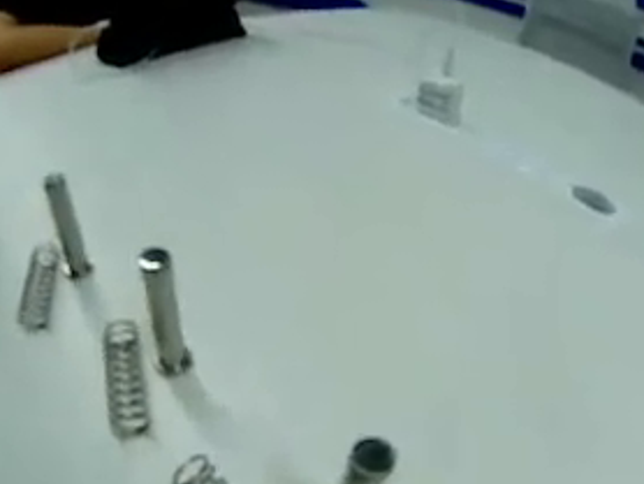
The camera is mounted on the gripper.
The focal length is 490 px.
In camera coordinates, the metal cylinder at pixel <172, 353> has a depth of 0.195 m.
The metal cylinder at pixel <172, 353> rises 0.057 m from the tabletop.
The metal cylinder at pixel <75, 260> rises 0.056 m from the tabletop.
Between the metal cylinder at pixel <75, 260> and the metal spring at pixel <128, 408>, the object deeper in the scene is the metal cylinder.
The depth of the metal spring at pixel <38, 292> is 0.228 m.
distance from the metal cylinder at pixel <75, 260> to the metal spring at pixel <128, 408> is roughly 0.096 m
